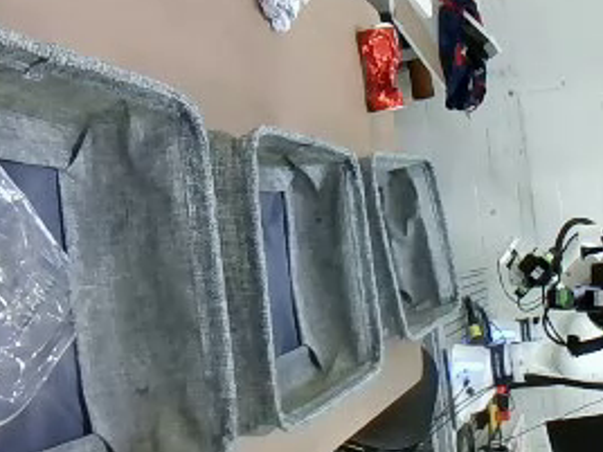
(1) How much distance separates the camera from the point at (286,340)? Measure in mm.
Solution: 769 millimetres.
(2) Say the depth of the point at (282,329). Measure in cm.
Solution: 76.6 centimetres.
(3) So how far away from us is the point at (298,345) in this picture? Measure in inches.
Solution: 31.1 inches.
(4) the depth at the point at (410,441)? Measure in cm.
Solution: 176.7 centimetres.
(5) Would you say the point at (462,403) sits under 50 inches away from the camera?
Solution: Nope.
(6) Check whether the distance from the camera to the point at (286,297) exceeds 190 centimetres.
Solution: Nope.
